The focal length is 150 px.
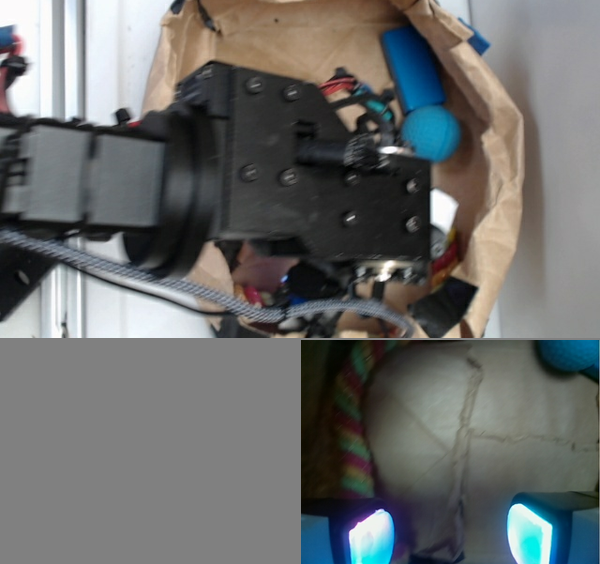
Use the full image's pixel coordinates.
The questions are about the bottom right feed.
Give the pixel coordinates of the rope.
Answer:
(349, 428)

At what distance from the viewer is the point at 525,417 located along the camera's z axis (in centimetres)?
10.1

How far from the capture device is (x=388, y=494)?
0.112 metres

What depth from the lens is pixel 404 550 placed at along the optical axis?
11.4cm

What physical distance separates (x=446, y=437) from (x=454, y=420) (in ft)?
0.042

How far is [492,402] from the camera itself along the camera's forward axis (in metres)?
0.101

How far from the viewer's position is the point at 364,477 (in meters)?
0.091

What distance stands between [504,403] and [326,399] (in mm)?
113

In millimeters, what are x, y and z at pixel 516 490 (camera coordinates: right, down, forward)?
(52, 25, 107)

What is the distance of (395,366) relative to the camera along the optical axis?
0.328 feet

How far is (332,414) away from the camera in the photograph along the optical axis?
93 mm

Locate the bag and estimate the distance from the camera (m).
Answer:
[488,433], 0.103 m

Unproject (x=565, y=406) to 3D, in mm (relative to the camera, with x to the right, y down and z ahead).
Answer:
(83, -32, 99)

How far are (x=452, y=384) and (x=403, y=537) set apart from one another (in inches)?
4.60

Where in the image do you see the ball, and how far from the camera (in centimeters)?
(569,354), 7.6 centimeters

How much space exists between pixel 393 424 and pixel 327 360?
55mm

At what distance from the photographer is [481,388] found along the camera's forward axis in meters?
0.100
